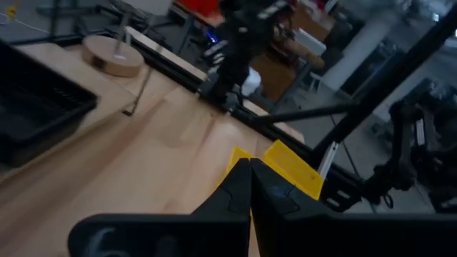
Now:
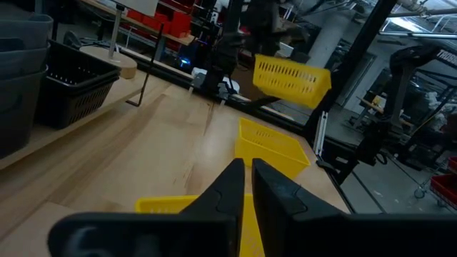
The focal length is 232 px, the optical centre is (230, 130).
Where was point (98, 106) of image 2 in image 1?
[70, 135]
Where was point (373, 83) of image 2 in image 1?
[408, 94]
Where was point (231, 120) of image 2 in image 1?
[231, 137]
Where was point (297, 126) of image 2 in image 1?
[304, 150]
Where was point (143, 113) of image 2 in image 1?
[133, 126]
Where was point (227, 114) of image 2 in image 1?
[229, 129]
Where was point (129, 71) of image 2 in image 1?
[132, 70]
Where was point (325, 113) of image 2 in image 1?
[335, 144]
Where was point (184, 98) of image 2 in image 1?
[186, 106]
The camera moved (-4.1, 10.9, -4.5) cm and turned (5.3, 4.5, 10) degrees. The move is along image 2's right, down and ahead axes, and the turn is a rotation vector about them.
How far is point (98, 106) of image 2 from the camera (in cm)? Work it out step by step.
In image 1: (70, 135)
Lens distortion: small
Without the rotation = (70, 135) rotated by (-5.3, -4.5, -10) degrees = (45, 189)
Shift in y = 189 - 106 = 83 px
Pixels from centre = 189 - 130 = 59 px
Depth = (focal length * move down - pixels from centre * move ahead) / shift = (232 * 10.9 - 59 * (-4.5)) / 83 = (2528.8 - (-265.5)) / 83 = 2794.3 / 83 = 33.7 cm
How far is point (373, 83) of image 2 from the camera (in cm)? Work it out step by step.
In image 1: (408, 94)
Lens distortion: small
Without the rotation = (408, 94) rotated by (-5.3, -4.5, -10) degrees = (372, 90)
Shift in y = 90 - 83 = 7 px, too small to triangulate
Depth: about 397.5 cm
